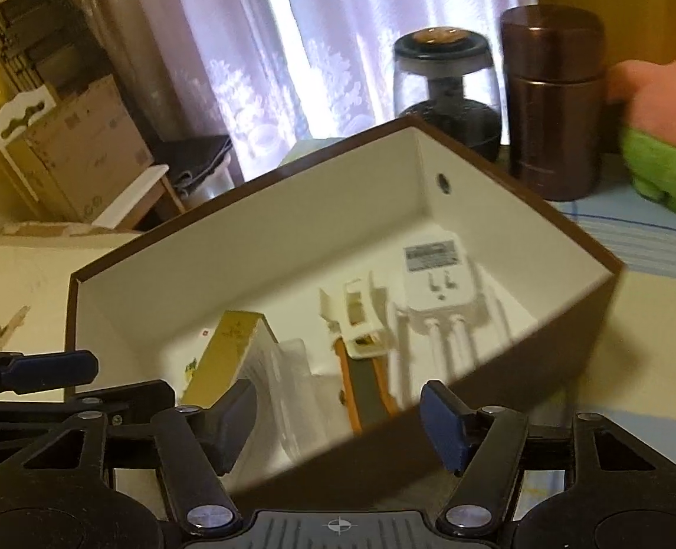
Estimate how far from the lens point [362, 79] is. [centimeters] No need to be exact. About 144 cm.
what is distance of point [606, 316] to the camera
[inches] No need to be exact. About 10 in.
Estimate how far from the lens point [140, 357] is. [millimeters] About 399 mm.
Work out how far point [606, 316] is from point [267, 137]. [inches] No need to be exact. About 66 in.
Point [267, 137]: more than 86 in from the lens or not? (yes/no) No.
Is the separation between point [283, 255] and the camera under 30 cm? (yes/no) No.
